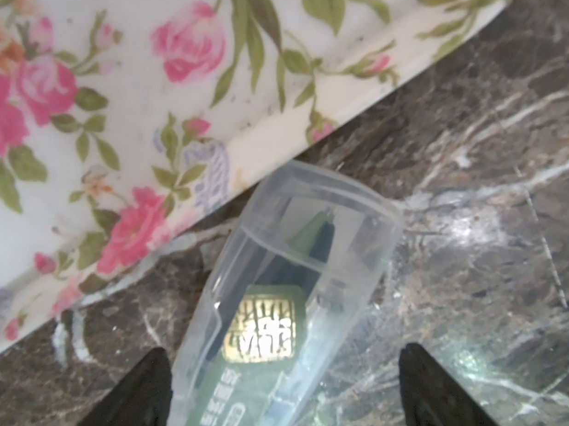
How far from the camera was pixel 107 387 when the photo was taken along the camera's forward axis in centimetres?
12.9

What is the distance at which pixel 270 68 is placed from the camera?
8.0cm

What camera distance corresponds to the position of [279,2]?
7.4 centimetres

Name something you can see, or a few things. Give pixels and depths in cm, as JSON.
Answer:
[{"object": "floral tray", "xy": [85, 56], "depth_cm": 7.9}]

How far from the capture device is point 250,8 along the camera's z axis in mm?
75

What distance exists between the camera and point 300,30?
0.251ft

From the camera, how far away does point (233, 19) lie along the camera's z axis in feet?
0.248

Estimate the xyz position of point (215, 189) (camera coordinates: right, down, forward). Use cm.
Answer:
(-1.8, -0.6, 8.0)

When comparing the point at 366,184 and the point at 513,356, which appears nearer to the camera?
the point at 366,184

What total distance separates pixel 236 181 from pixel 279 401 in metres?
0.070

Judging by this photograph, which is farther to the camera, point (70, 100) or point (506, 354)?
point (506, 354)

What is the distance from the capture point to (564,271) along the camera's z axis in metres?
0.109

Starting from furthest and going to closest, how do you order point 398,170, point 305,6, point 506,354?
point 506,354 → point 398,170 → point 305,6

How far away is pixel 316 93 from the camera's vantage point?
78 millimetres

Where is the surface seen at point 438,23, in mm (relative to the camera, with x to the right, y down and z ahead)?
(37, -42, 71)

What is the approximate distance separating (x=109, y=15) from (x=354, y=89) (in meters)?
0.064

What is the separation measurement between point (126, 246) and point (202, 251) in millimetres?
25
